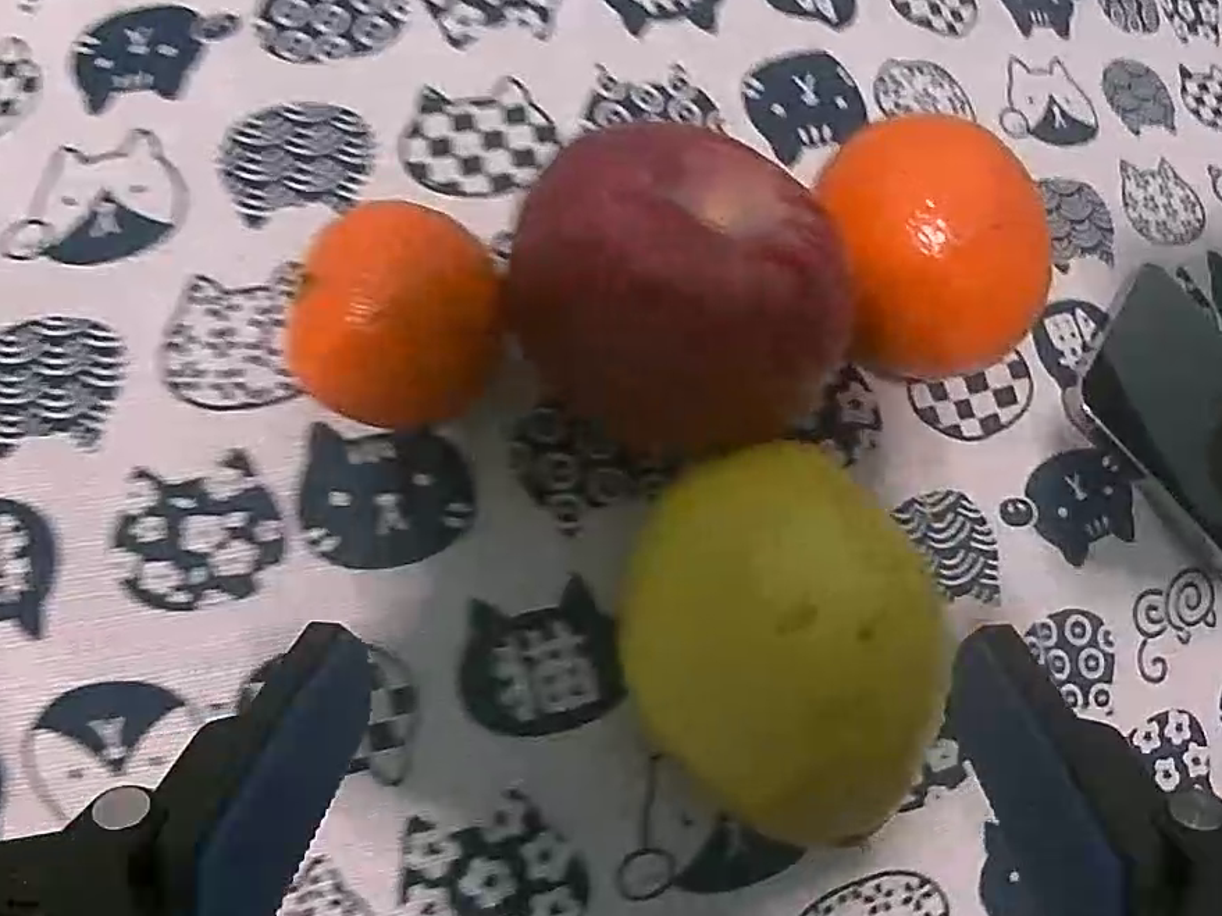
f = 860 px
Input: Could you tell me the width of the red apple at (680, 300)? Reply in plain English.
Output: Roughly 6.7 centimeters.
Input: How far is the red apple at (680, 300) from where the picture was taken? Reply in plain English.
Output: I'd say 14.8 centimeters.
